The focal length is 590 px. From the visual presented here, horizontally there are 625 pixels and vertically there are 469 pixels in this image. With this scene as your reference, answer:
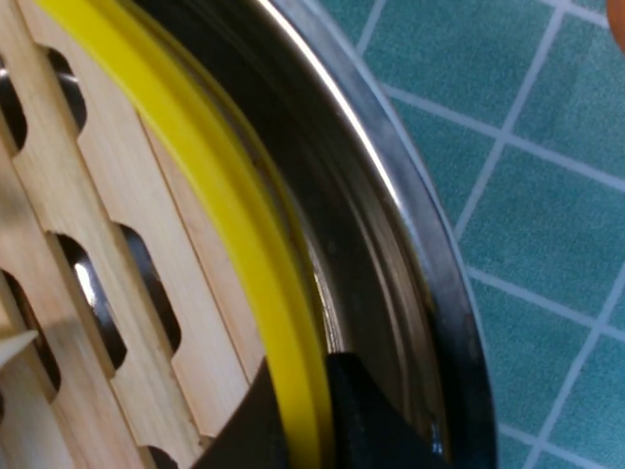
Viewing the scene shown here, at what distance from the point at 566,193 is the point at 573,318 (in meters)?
0.035

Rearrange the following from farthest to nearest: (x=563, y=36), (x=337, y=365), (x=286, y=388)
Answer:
(x=563, y=36) > (x=337, y=365) > (x=286, y=388)

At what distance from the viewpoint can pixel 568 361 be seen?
17.0cm

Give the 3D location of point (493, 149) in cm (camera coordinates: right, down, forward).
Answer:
(5.0, -2.4, 16.7)

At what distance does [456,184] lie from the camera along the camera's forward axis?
16.9 centimetres

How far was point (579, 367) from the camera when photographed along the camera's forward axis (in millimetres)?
170

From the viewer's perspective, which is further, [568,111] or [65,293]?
[568,111]

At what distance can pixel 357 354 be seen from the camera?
11.6cm

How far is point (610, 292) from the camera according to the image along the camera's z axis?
0.168 meters

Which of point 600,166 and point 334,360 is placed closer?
point 334,360

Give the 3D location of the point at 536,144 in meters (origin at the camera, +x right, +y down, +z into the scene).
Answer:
(0.061, -0.025, 0.166)

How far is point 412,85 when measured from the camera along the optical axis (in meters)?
0.168

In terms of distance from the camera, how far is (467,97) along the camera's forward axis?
167mm

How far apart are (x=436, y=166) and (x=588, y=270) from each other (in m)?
0.051

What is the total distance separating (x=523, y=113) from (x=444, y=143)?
0.072 feet

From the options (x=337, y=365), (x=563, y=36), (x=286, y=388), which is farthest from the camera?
(x=563, y=36)

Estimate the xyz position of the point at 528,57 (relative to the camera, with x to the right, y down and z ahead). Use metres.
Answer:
(0.058, -0.048, 0.164)

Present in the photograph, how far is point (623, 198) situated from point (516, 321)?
0.044 m

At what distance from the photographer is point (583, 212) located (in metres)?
0.167

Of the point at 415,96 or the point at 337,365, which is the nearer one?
the point at 337,365

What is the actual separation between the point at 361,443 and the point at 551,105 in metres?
0.120

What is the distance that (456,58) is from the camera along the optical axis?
0.544 feet

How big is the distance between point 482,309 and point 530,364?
21 mm
